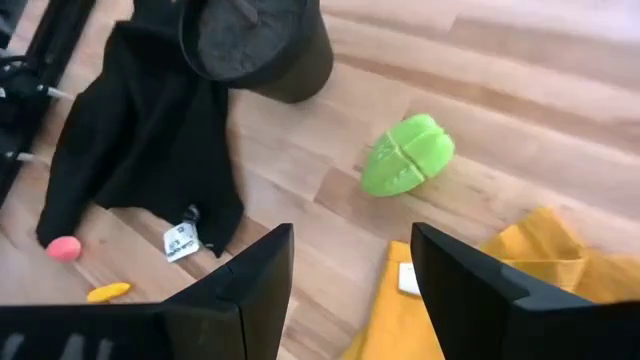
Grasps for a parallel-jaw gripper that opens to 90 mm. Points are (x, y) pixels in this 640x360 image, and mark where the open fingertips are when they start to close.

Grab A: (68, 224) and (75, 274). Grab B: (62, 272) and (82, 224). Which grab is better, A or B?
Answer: B

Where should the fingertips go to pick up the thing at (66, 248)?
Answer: [[62, 271], [80, 225]]

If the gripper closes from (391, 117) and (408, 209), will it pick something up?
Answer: Yes

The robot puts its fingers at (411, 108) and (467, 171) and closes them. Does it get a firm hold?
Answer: Yes

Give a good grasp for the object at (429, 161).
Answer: [[382, 128], [426, 199]]

